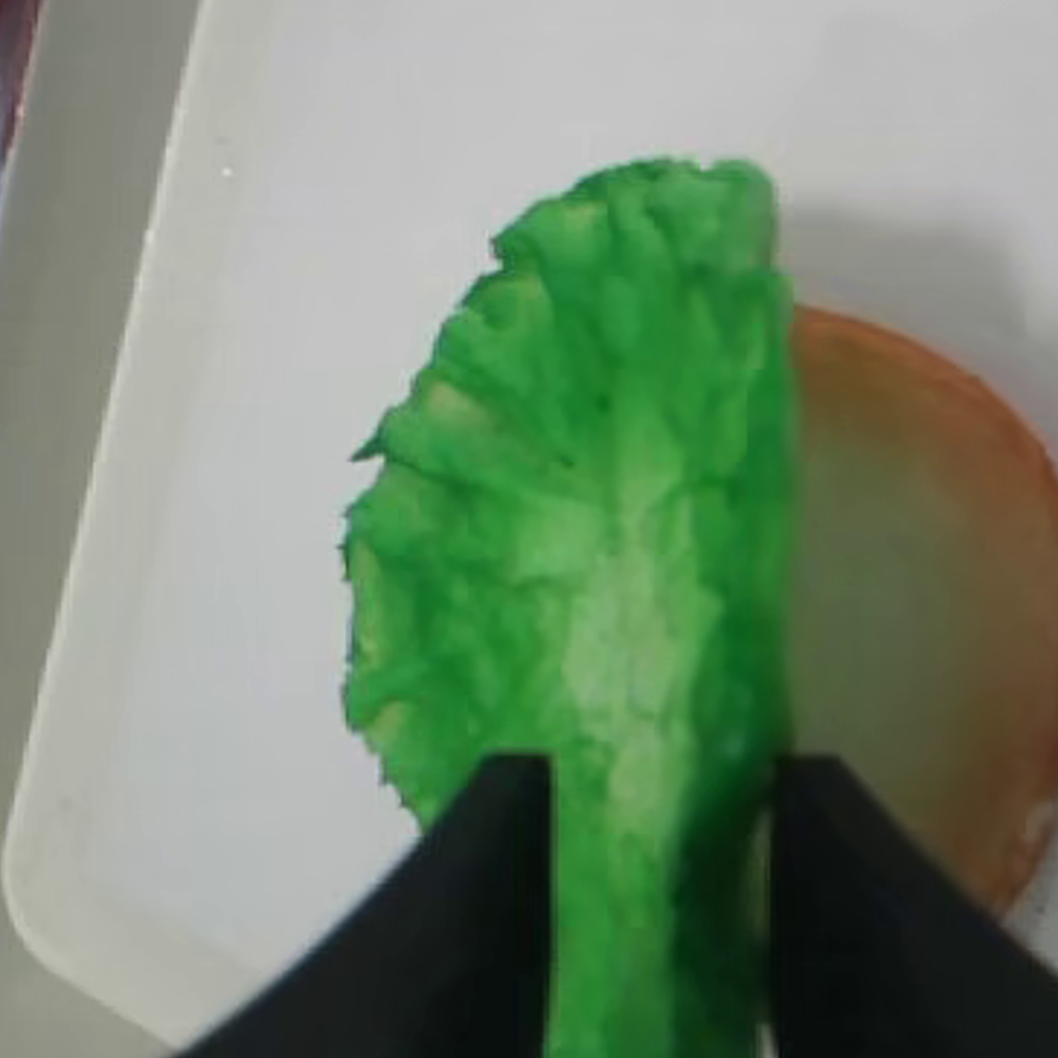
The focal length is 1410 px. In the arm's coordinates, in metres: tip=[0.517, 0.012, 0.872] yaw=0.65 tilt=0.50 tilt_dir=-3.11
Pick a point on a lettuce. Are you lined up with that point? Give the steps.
Lettuce: at (568, 542)
Spot straight below the gripper: (657, 848)
Error right in the picture: about -0.011 m
Error up in the picture: about 0.026 m
Picture right, in the arm's axes = (cos(yaw), sin(yaw)) = (cos(0.65), sin(0.65)) = (0.796, 0.605)
Picture up, in the arm's axes = (-sin(yaw), cos(yaw)) = (-0.605, 0.796)
Move = error right * picture right + error up * picture up = -0.011 * (0.796, 0.605) + 0.026 * (-0.605, 0.796) = (-0.024, 0.014) m
Target = tip + move = (0.517, 0.012) + (-0.024, 0.014) = (0.493, 0.026) m
Distance to move = sqrt((-0.024)^2 + 0.014^2) = 0.028 m
Lined up (within 0.02 m)? 0.028 >= 0.02, so no
